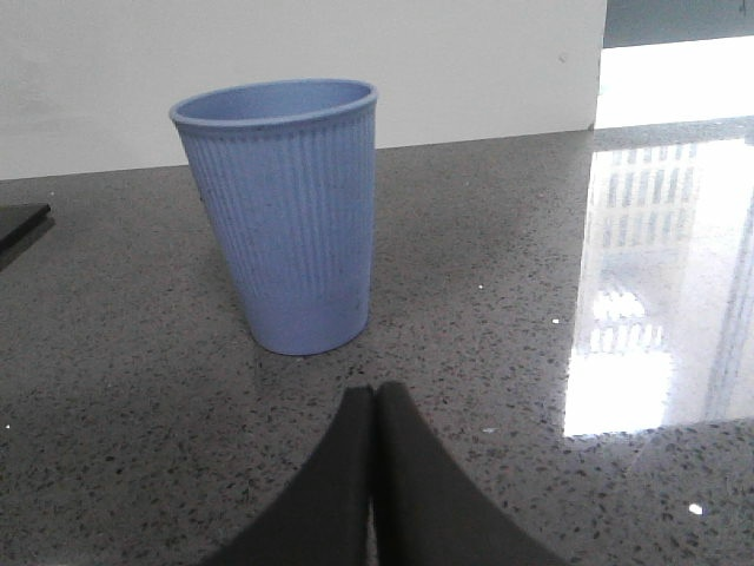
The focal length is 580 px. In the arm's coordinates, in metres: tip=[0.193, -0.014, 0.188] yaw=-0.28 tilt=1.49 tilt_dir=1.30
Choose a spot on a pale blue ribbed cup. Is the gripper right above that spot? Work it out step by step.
Pale blue ribbed cup: at (289, 212)
Where the gripper would land: below the image
Offset right in the image ≈ -0.032 m
Offset up in the image ≈ 0.115 m
Image right, in the arm's axes = (cos(yaw), sin(yaw)) = (cos(-0.28), sin(-0.28)) = (0.961, -0.276)
Image up, in the arm's axes = (-sin(yaw), cos(yaw)) = (0.276, 0.961)
Move = offset right × image right + offset up × image up = -0.032 × (0.961, -0.276) + 0.115 × (0.276, 0.961) = (0.001, 0.119) m
New position = tip + move = (0.193, -0.014) + (0.001, 0.119) = (0.194, 0.105) m
Length of the move = √(0.001² + 0.119²) = 0.119 m
Lined up (within 0.02 m)? 0.119 ≥ 0.02, so no
